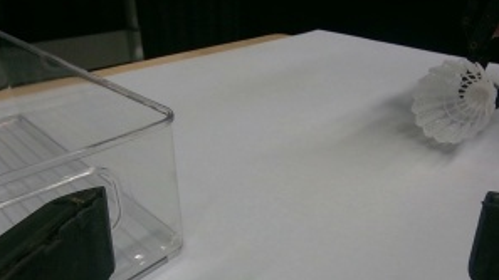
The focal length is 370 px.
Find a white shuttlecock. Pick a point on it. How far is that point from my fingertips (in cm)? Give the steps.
Where the fingertips would meet: at (288, 213), depth ≈ 11.4 cm
White shuttlecock: at (456, 93), depth ≈ 30.8 cm
Ahead = object depth - fingertip depth = 30.8 - 11.4 = 19.4 cm
Right of the fingertips ≈ 15.9 cm
Down from the fingertips ≈ -9.0 cm
Total distance = √(ahead² + right² + down²) = √(19.4² + 15.9² + (-9.0)²) = 26.6 cm
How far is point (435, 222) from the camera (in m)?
0.23
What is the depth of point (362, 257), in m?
0.20
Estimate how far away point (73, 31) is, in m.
1.50
